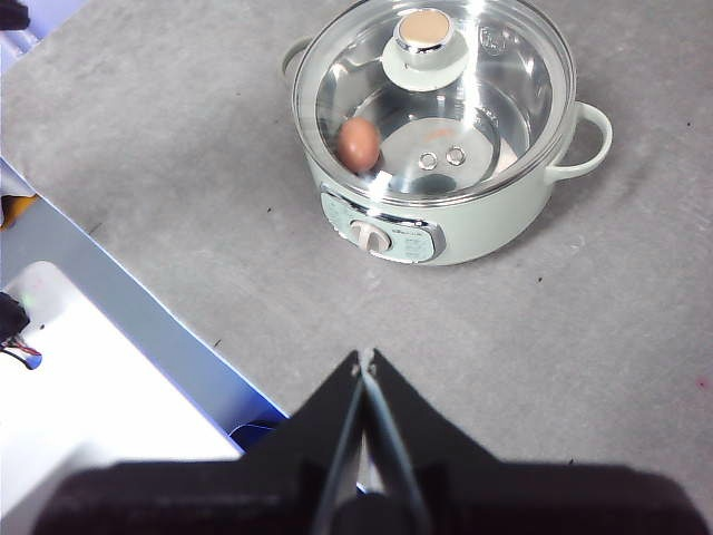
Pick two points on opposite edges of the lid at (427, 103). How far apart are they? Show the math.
True size ≈ 23.5 cm
Edge pixels: (293, 103), (570, 103)
Apparent size = 570 - 293 = 277 px
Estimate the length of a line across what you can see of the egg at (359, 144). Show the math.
True size ≈ 4.0 cm
Edge pixels: (338, 144), (379, 144)
Apparent size = 379 - 338 = 41 px
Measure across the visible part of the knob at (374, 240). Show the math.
True size ≈ 3.7 cm
Edge pixels: (351, 229), (389, 248)
Apparent size = √((389 - 351)² + (248 - 229)²) = 42 px
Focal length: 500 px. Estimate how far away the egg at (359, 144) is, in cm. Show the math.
Distance from the camera = focal length · true size / apparent size = 500 · 4.0 / 41 = 48.8 cm
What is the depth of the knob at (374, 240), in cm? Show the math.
Distance from the camera = focal length · true size / apparent size = 500 · 3.7 / 42 = 44.0 cm
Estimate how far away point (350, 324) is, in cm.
50.0
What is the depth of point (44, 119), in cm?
66.6
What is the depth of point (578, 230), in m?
0.504
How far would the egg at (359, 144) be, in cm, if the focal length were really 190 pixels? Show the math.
Distance from the camera = focal length · true size / apparent size = 190 · 4.0 / 41 = 18.5 cm
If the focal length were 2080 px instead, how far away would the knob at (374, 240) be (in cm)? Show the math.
Distance from the camera = focal length · true size / apparent size = 2080 · 3.7 / 42 = 183.2 cm
